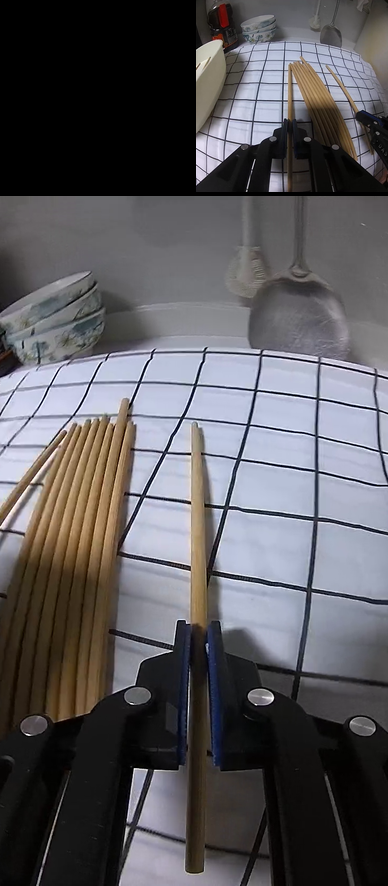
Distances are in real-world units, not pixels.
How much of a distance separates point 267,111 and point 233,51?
24.9 cm

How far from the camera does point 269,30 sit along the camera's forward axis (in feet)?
0.714

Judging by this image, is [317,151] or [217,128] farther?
[217,128]

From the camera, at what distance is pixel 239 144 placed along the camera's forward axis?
0.351 ft

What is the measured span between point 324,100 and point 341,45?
10.58 inches

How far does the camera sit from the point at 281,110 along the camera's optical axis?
0.147 metres

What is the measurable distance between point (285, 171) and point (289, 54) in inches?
10.04

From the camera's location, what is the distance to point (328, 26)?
0.234 m

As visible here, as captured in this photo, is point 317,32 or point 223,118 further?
point 317,32

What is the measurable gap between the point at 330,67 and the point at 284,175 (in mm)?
257

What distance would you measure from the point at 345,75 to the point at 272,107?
0.203m

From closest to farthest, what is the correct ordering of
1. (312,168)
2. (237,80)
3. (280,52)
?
(312,168) < (237,80) < (280,52)

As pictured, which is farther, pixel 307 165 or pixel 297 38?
pixel 297 38

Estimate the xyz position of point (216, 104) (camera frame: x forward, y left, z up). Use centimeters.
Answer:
(13.6, 15.5, -1.7)

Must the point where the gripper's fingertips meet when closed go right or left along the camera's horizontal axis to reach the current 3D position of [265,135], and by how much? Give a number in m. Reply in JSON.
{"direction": "left", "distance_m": 0.036}

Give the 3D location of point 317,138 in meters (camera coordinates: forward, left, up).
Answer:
(0.125, -0.039, -0.065)

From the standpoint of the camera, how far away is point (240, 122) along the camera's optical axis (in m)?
0.127

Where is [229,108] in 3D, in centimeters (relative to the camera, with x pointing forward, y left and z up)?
(13.7, 11.6, -2.2)

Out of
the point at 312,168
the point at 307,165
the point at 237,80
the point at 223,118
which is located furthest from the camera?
the point at 237,80

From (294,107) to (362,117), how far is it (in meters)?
0.128

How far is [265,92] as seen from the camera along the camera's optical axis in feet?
0.535

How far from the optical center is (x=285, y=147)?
0.069m

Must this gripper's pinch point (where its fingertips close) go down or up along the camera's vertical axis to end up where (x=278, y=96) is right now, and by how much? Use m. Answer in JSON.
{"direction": "up", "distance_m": 0.037}

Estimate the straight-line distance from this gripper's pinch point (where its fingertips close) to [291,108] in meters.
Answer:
0.027

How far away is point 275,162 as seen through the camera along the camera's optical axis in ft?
0.331

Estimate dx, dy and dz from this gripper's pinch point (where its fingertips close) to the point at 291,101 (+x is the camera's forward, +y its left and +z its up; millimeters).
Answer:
(23, -2, 29)

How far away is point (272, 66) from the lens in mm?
204
